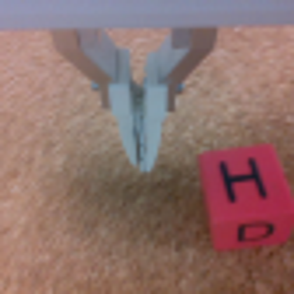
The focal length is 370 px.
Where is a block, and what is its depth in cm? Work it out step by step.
Pixel: (250, 201)
Edges: (240, 147), (254, 248)
Span in the image = √((254 - 240)² + (248 - 147)²) = 102 px
Physical span ≈ 4.7 cm
Depth = focal length · physical span / span in the image = 370 · 4.7 / 102 = 17.0 cm
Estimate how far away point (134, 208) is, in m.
0.199
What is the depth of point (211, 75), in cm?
24.6
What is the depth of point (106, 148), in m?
0.225
